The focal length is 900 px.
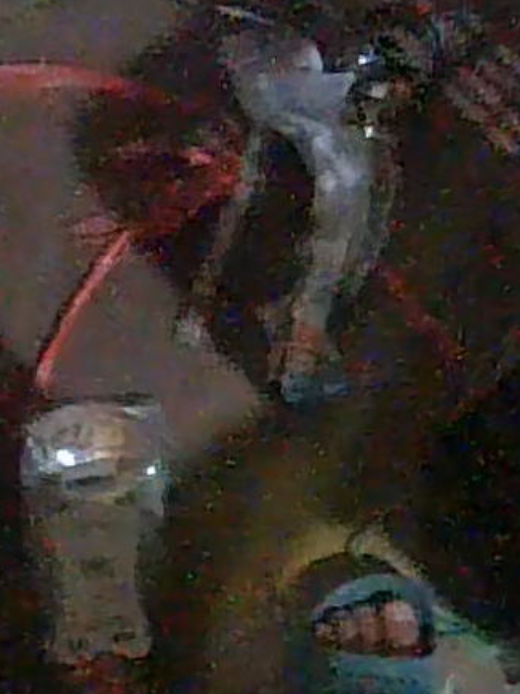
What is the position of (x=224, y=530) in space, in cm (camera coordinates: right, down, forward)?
(-2.7, 14.2, 68.4)

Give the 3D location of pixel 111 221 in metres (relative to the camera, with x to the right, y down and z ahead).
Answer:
(-0.127, -0.106, 0.776)

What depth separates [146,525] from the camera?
0.671 metres

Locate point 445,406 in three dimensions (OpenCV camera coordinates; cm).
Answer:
(14.3, 4.7, 69.5)

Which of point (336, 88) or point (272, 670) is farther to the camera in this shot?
point (336, 88)

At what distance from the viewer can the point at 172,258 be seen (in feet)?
2.521

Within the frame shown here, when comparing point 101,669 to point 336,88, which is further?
point 336,88

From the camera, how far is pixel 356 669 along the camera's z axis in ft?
2.111

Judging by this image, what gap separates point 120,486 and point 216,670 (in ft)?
0.512

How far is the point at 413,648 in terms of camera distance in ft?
2.123

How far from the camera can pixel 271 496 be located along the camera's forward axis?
699 millimetres

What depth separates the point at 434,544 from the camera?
2.211 ft

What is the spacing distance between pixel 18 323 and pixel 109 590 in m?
0.231

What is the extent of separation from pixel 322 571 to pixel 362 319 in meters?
0.201

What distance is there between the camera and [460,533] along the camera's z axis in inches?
26.30

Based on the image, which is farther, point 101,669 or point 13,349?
point 13,349

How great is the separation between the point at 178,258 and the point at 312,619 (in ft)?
1.047

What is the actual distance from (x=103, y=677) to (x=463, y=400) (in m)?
0.337

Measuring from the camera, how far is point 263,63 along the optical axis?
2.555 ft

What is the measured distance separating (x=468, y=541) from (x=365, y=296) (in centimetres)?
20.6

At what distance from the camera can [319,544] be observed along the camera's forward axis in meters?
0.685
